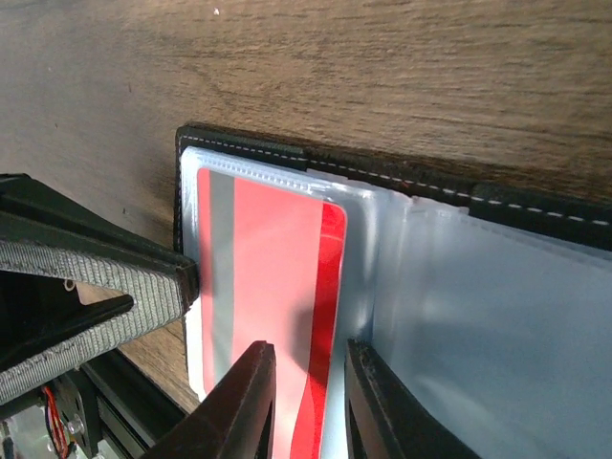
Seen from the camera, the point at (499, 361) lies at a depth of 73 mm.
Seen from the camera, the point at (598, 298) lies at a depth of 60 mm.
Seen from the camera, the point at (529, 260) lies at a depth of 66 mm.
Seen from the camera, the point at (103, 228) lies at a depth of 122 mm.
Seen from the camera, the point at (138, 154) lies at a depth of 154 mm.
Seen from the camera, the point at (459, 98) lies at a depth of 72 mm.
